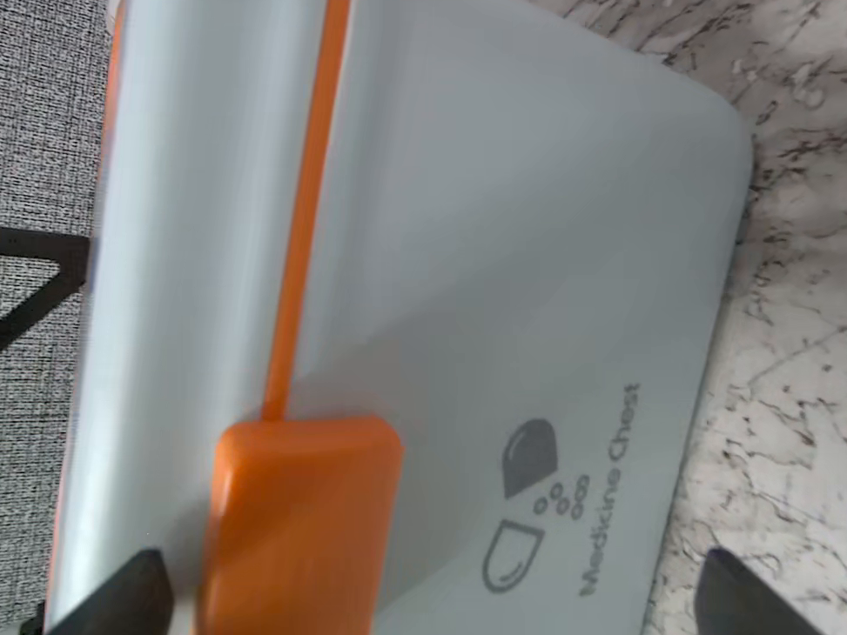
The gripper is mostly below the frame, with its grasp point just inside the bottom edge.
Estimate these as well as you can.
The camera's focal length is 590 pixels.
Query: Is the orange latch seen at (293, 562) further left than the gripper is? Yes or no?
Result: yes
